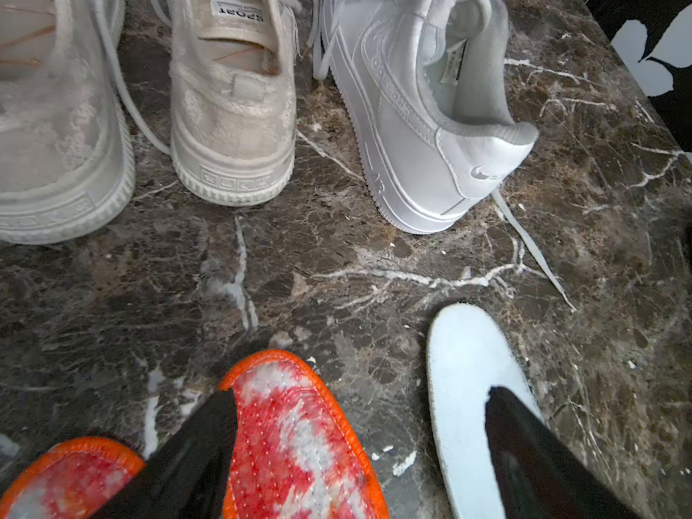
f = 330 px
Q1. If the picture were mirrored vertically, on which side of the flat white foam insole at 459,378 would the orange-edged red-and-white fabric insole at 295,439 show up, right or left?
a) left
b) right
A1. a)

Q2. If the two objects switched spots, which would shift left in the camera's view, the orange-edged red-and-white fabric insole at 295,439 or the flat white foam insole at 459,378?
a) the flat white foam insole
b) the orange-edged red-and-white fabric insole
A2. a)

